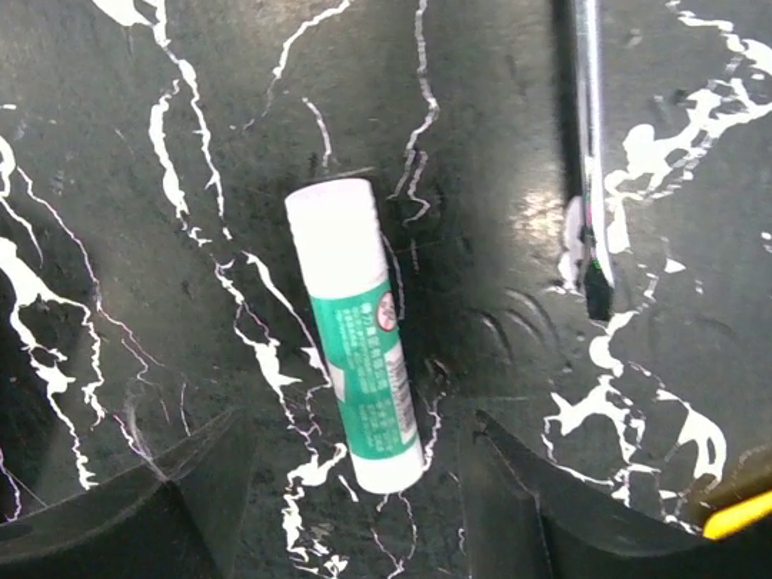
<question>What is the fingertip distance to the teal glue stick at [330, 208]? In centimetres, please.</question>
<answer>Measured at the fingertips, my distance to the teal glue stick at [330, 208] is 5 cm.</answer>
